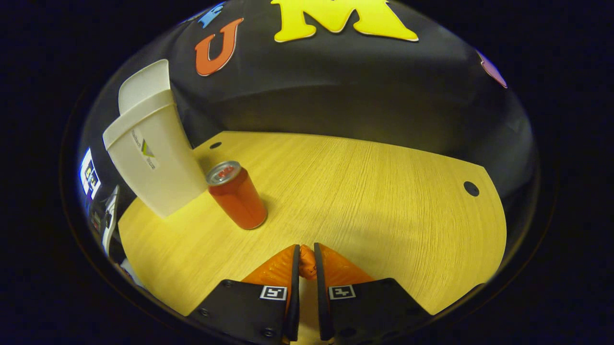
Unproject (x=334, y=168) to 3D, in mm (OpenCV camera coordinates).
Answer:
(59, -20, 338)

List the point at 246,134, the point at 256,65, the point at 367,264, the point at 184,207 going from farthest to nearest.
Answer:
the point at 246,134, the point at 256,65, the point at 184,207, the point at 367,264

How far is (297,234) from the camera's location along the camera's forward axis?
218 millimetres

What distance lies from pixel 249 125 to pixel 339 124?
13.62 inches

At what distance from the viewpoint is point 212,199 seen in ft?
0.948

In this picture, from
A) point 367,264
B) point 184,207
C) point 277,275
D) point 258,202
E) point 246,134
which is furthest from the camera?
point 246,134

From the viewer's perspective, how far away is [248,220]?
21.2cm

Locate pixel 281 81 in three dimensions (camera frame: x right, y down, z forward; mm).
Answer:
(-73, -297, 342)

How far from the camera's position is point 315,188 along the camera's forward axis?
29.3 cm

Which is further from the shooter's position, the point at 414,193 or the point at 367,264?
the point at 414,193

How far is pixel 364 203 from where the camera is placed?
0.250 metres

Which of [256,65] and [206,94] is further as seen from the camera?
[206,94]

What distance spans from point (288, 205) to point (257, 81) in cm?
41.0

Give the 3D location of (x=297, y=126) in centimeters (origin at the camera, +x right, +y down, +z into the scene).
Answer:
(-3.4, -18.2, 47.2)

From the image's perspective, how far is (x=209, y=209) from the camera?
0.872 feet

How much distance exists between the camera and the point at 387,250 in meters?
0.175

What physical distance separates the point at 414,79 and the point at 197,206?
22.83 inches

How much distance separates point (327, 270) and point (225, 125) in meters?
0.669

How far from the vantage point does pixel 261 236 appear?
0.217 metres

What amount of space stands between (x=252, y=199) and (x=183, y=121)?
0.670 m

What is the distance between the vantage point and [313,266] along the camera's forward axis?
10.1 centimetres

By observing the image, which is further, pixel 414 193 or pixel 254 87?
pixel 254 87

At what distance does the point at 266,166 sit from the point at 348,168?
0.640 ft
